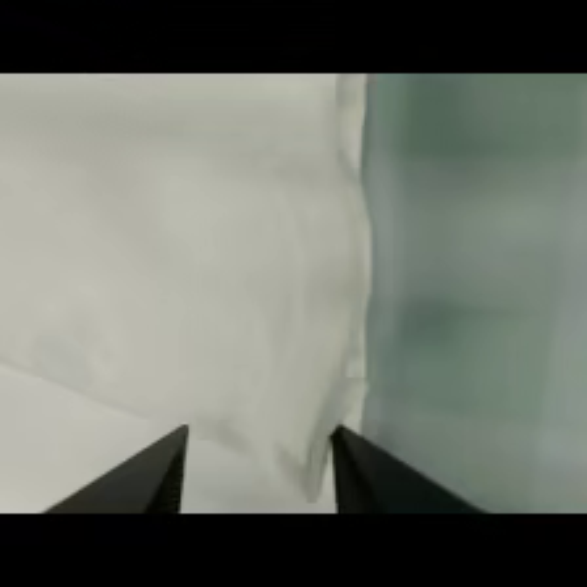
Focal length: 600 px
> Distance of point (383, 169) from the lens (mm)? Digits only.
157
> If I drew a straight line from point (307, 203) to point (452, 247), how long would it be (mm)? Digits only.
42
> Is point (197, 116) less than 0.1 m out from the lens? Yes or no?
no
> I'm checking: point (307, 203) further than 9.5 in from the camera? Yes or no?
no
